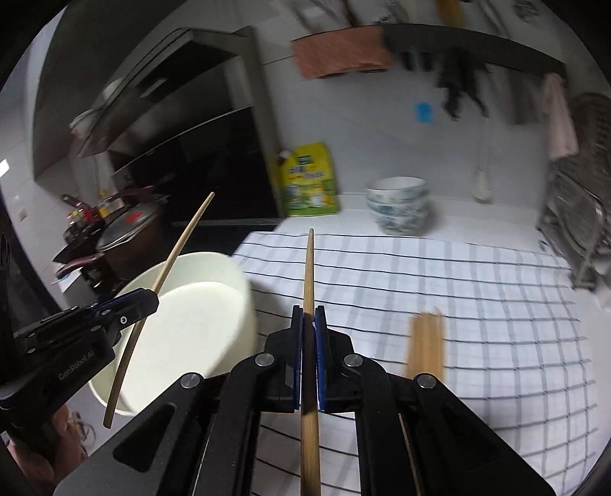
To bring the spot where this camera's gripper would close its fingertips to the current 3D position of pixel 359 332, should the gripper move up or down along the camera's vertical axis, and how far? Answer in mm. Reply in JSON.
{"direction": "down", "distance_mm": 56}

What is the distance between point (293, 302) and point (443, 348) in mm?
222

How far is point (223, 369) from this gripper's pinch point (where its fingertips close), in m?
0.13

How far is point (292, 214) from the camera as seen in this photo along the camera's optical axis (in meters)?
0.59

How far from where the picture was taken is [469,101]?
0.30m

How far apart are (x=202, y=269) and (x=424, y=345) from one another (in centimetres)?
35.9

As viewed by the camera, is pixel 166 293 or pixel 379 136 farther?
pixel 379 136

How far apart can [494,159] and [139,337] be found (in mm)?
763

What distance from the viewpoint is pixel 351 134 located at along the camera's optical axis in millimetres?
457

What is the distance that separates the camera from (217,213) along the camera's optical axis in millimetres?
647

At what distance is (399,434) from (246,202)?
0.60 meters

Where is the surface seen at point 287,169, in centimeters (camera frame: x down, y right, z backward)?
(-22.5, -4.9, -54.6)

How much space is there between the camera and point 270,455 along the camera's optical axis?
175 millimetres

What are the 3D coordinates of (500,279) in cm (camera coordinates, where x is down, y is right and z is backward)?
(3.1, 31.6, -28.6)

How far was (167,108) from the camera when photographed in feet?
1.55

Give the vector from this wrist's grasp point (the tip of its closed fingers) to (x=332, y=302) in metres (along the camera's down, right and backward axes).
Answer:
(0.024, 0.036, -0.206)

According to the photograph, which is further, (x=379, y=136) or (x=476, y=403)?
(x=379, y=136)

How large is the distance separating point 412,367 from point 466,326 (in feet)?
0.33

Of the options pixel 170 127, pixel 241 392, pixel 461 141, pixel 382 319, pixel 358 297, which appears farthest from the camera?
pixel 170 127

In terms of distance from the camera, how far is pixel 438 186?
0.44 m

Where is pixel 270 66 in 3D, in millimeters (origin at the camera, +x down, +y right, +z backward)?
(-455, -86, -406)

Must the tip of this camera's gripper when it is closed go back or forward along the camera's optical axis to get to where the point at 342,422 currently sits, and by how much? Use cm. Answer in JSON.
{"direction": "forward", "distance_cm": 6.7}

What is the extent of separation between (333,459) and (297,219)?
506 millimetres

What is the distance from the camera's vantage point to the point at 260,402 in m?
0.06

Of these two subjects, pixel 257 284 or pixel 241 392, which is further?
pixel 257 284

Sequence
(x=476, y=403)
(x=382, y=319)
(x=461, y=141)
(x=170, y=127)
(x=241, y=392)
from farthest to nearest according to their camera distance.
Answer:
1. (x=170, y=127)
2. (x=461, y=141)
3. (x=382, y=319)
4. (x=476, y=403)
5. (x=241, y=392)

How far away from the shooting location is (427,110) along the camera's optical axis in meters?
0.32
